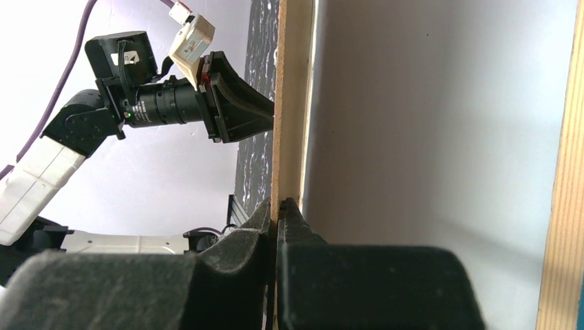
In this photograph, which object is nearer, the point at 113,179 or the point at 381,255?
the point at 381,255

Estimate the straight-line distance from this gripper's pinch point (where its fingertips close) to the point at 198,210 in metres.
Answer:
0.767

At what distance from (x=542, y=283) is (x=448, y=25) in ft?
0.575

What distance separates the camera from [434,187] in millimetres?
222

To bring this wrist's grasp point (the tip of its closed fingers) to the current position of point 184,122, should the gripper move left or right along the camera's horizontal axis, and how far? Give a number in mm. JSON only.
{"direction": "left", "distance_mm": 139}

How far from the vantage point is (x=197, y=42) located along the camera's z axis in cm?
32.3

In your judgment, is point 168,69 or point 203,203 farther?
point 203,203

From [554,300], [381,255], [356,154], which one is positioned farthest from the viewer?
[356,154]

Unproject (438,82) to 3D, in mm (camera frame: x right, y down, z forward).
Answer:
(109, -64, 223)

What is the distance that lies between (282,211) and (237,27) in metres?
0.798

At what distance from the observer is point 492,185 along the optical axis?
0.586ft

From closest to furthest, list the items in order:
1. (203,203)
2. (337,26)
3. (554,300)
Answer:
1. (554,300)
2. (337,26)
3. (203,203)

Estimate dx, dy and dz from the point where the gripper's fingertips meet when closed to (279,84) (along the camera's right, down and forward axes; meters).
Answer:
(0.003, -0.047, -0.043)

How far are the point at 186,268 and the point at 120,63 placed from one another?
0.396 metres

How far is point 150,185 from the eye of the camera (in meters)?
0.797

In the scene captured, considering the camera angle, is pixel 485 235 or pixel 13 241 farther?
pixel 13 241

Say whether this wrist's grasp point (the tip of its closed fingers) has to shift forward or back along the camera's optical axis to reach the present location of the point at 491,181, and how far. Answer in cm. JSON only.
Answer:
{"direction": "forward", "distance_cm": 3.0}

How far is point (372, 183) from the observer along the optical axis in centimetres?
28.9

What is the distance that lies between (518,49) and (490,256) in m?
0.121

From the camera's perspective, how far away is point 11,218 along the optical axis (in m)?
0.397

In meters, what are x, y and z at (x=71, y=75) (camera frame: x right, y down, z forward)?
(-0.511, -0.215, 0.683)

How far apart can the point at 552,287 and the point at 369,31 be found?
256 millimetres

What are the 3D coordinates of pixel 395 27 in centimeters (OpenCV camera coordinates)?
(9.3, -12.6, 26.7)

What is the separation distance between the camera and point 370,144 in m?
0.294

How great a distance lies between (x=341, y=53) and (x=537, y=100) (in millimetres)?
224

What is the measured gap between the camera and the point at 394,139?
26.3 centimetres

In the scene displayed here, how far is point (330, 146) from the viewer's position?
36.1cm
